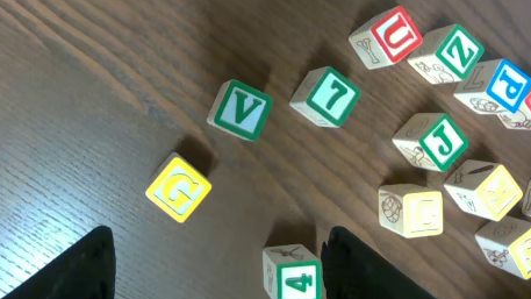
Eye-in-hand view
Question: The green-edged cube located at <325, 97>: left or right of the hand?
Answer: right

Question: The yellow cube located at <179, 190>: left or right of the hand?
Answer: left

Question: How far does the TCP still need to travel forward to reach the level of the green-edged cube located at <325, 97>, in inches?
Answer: 6.1

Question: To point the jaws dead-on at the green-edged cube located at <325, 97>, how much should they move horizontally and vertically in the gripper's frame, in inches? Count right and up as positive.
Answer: (2.8, -1.0)

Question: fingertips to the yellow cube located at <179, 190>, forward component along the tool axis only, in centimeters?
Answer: 11.5

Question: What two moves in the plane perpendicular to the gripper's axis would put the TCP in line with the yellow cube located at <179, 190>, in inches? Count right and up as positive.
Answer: (-0.9, -2.7)

